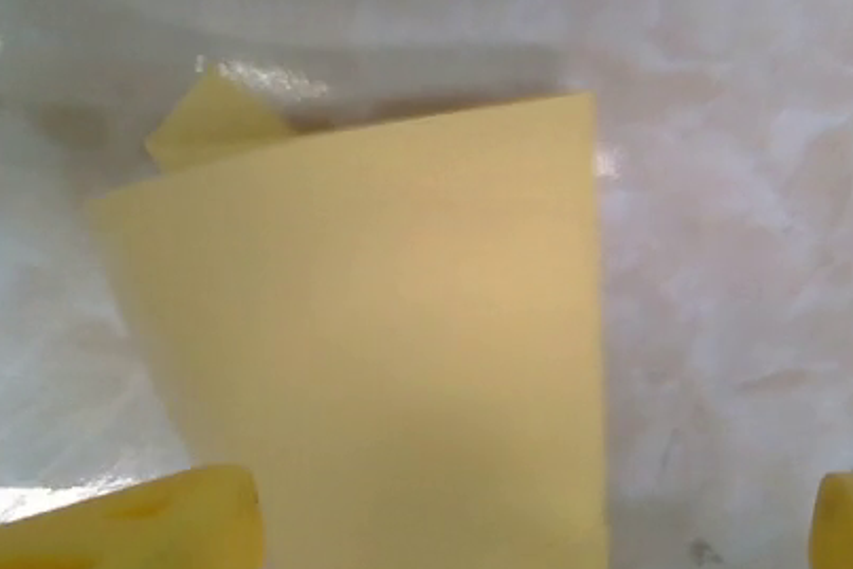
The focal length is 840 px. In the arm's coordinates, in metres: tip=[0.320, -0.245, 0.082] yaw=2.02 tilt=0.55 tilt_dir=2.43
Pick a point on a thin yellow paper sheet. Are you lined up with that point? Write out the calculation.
Thin yellow paper sheet: at (360, 305)
Going straight down, the gripper lands at: (355, 316)
Gap right in the picture ≈ 0.002 m
Gap up in the picture ≈ 0.002 m
Picture right, in the arm's axes = (cos(yaw), sin(yaw)) = (cos(2.02), sin(2.02)) = (-0.434, 0.901)
Picture up, in the arm's axes = (-sin(yaw), cos(yaw)) = (-0.901, -0.434)
Move = gap right × picture right + gap up × picture up = 0.002 × (-0.434, 0.901) + 0.002 × (-0.901, -0.434) = (-0.003, 0.001) m
Target = tip + move = (0.320, -0.245) + (-0.003, 0.001) = (0.317, -0.244) m
Distance to move = √((-0.003)² + 0.001²) = 0.003 m
Lined up (within 0.02 m)? 0.003 < 0.02, so yes
